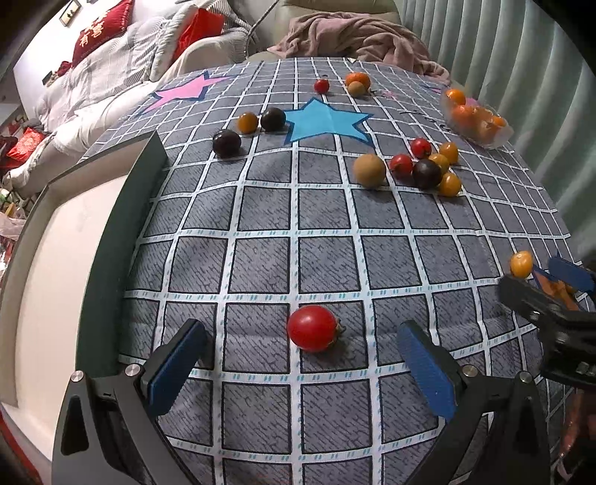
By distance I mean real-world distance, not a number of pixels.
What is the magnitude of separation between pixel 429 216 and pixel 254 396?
16.5 centimetres

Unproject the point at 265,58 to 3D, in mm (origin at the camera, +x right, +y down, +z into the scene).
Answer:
(-130, -729, 613)

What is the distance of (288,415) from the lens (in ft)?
0.298

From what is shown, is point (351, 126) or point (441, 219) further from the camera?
point (351, 126)

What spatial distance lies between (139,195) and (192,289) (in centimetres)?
9.5

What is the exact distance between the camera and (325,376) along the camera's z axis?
10.1 cm

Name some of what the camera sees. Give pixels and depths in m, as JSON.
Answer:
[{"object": "red tomato", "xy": [313, 328], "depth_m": 0.096}, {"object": "checked tabletop", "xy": [261, 224], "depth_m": 0.148}]

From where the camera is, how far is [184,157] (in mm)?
193

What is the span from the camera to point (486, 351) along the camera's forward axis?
0.325ft

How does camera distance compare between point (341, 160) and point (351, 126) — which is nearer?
point (341, 160)

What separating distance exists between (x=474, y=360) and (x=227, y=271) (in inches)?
6.27

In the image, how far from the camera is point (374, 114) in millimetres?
240

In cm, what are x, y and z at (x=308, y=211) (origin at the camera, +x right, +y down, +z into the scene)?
(0.5, -2.9, 15.3)

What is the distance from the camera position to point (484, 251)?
13.7 centimetres

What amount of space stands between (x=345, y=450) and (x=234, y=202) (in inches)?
6.55

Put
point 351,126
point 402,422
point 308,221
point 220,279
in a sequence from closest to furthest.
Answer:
point 402,422
point 220,279
point 308,221
point 351,126

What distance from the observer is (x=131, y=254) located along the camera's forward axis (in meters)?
0.133

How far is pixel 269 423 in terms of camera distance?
0.088m
